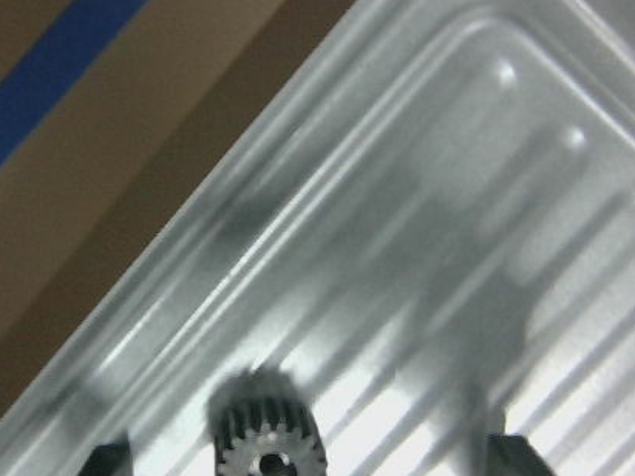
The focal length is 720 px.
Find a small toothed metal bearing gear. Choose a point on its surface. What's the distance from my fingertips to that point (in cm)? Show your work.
Where the fingertips would meet: pixel (306, 466), depth ≈ 16.0 cm
Small toothed metal bearing gear: pixel (269, 445), depth ≈ 13.2 cm
Forward = object depth − fingertip depth = 13.2 − 16.0 = -2.8 cm
Right of the fingertips ≈ -0.9 cm
Down from the fingertips ≈ -1.4 cm
Straight-line distance = √(forward² + right² + down²) = √((-2.8)² + (-0.9)² + (-1.4)²) = 3.3 cm
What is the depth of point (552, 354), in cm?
14.5
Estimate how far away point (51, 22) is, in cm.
13.1
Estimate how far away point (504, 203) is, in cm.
13.9
